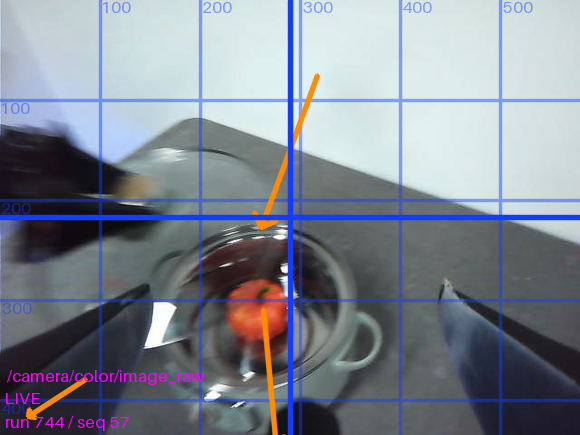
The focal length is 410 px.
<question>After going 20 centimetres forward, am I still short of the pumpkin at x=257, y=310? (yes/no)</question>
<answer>yes</answer>
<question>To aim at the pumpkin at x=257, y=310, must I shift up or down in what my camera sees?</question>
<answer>down</answer>
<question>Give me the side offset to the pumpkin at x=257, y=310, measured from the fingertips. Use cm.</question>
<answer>left by 4.7</answer>
